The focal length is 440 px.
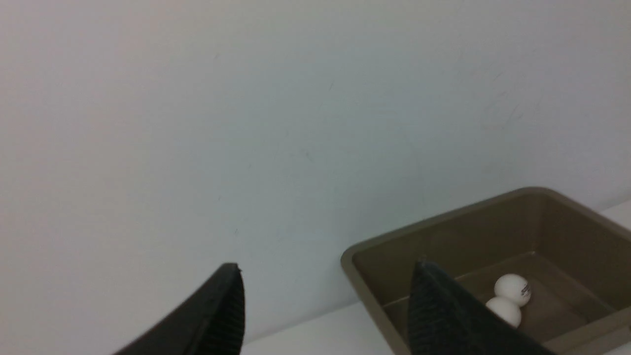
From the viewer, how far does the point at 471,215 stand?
0.575m

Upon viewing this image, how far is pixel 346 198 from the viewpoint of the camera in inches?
20.60

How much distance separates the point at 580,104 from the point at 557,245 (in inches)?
7.30

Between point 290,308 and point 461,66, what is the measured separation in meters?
0.358

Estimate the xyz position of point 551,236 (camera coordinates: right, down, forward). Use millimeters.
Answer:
(309, 71, 591)

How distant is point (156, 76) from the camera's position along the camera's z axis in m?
0.395

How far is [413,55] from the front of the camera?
18.46 inches

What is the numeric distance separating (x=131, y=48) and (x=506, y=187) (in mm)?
480

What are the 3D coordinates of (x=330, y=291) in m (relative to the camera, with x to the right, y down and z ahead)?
(0.016, 0.142, 0.583)

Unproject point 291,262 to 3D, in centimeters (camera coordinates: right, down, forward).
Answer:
(-3.2, 9.6, 53.9)

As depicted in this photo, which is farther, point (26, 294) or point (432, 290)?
point (26, 294)

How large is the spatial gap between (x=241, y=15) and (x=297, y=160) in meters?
0.157

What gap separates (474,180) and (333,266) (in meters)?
0.213

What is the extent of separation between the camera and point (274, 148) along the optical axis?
1.522ft

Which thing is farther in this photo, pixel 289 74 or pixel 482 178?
pixel 482 178

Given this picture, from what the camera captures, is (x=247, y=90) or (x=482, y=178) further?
(x=482, y=178)

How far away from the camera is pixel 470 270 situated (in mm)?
608

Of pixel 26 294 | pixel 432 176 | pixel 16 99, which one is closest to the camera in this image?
pixel 16 99

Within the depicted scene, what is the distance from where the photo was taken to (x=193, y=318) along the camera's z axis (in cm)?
8.6

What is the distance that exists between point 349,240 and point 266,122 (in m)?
0.192

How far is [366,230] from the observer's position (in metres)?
0.555

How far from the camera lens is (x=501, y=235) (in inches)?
23.74

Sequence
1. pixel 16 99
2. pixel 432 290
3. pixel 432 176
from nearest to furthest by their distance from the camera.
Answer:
1. pixel 432 290
2. pixel 16 99
3. pixel 432 176
